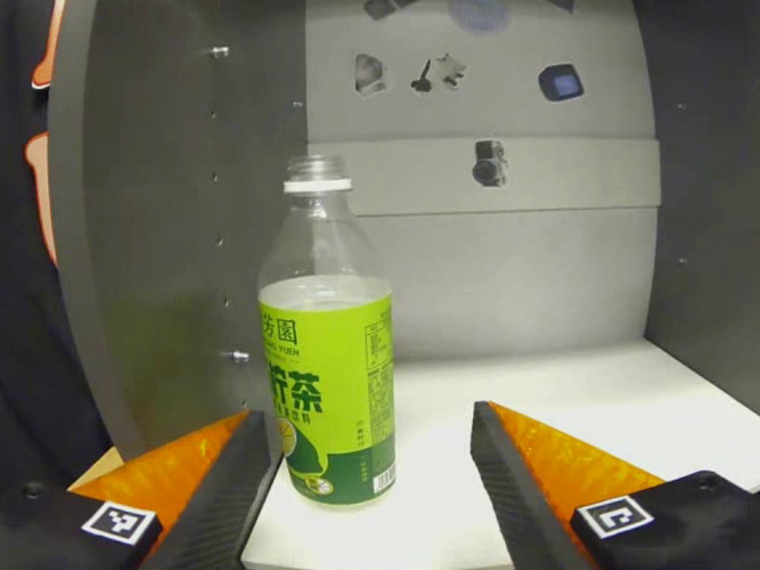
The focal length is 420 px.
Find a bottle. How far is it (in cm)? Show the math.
Pixel: (323, 288)
Edges: (264, 332), (390, 327)
Size in the image = √((390 − 264)² + (332 − 327)²) = 126 px
True size ≈ 5.6 cm
Depth = focal length × true size ÷ size in the image = 420 × 5.6 ÷ 126 = 18.7 cm
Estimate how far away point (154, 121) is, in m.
0.132
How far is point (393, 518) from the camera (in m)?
0.185
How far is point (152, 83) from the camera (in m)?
0.129
